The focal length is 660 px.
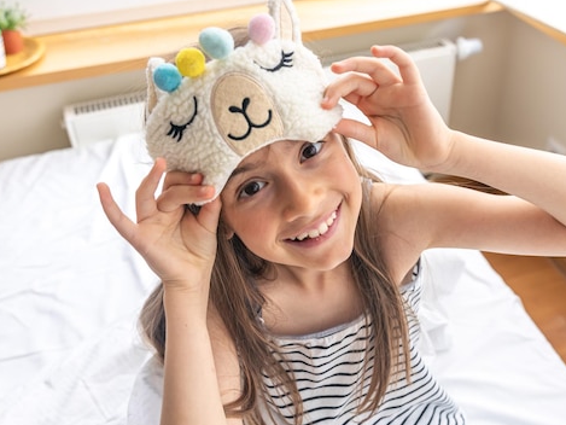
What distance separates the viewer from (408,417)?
104 centimetres

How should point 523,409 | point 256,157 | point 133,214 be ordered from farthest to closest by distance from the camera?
point 133,214 > point 523,409 > point 256,157

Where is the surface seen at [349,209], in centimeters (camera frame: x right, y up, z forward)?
(9, 0, 84)

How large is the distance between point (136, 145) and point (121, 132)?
4.8 inches

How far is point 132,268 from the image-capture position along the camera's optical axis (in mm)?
1388

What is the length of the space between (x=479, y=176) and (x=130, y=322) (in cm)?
72

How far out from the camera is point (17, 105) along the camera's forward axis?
171 centimetres

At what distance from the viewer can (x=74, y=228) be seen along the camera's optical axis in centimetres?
148

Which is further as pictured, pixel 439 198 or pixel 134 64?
pixel 134 64

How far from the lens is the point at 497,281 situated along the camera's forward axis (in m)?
1.34

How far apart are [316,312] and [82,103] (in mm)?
1039

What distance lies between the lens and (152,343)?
1.01 metres

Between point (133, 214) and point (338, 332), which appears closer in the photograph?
point (338, 332)

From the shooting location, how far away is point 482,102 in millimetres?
2102

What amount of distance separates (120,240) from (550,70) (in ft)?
4.12

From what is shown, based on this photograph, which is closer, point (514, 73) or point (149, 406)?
point (149, 406)

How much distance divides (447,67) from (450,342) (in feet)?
3.04

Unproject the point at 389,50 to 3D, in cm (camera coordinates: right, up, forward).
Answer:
(12, 18, 74)

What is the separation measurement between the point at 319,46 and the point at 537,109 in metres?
0.69

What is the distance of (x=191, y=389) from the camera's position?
2.61 feet

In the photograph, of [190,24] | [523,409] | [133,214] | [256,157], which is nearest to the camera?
[256,157]

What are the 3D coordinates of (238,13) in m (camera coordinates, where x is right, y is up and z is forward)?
(-0.12, 0.54, 1.83)

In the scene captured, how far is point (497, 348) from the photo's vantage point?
1224 mm
